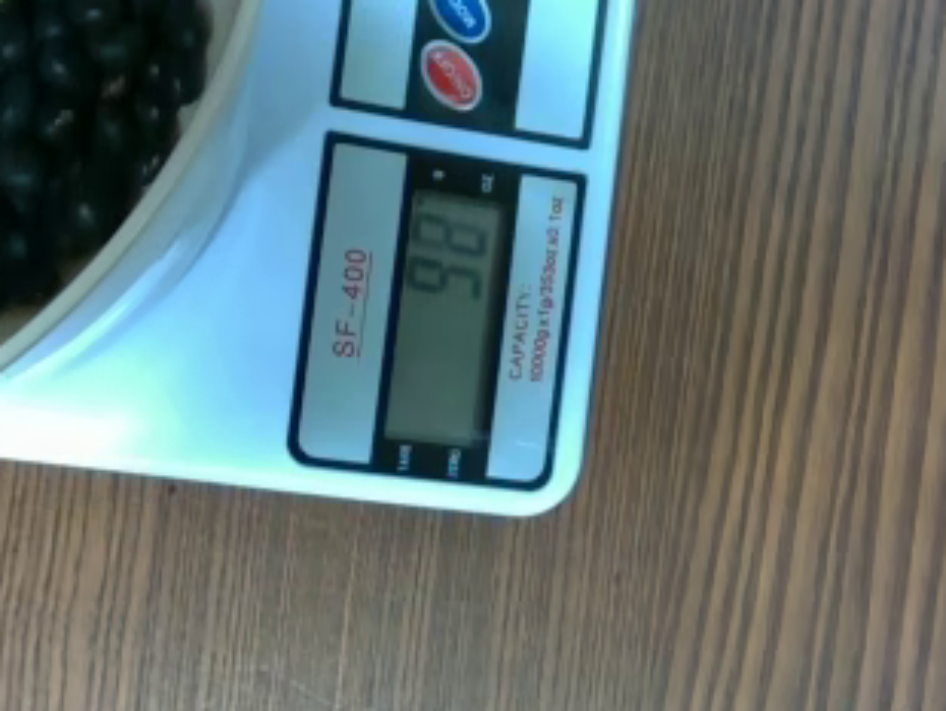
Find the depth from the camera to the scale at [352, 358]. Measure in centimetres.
I'd estimate 20.2 centimetres.
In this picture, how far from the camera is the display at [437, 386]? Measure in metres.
Looks like 0.205 metres.
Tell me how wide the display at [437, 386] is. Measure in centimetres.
Somewhere near 2.0 centimetres.
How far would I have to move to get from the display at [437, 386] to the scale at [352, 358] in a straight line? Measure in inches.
Around 0.7 inches, point to point.
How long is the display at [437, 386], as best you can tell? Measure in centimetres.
It measures roughly 5.2 centimetres.
